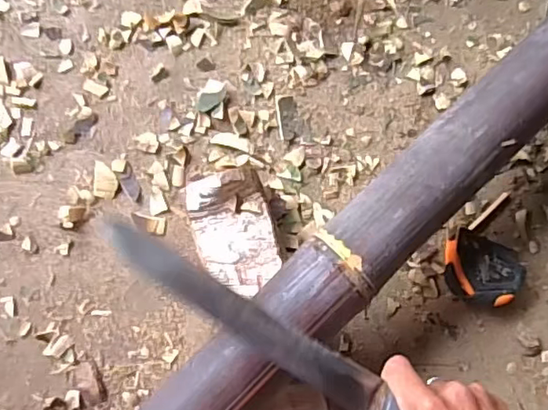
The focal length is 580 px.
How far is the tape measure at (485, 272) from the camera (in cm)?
52.4
